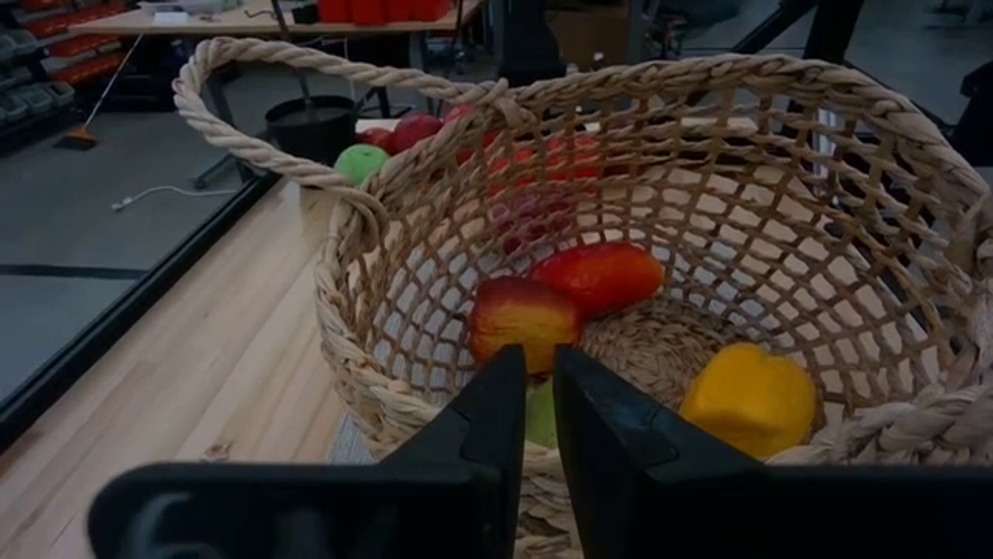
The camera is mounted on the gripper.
the red-and-yellow fruit at x=525, y=315 distance from viewpoint	30.1 cm
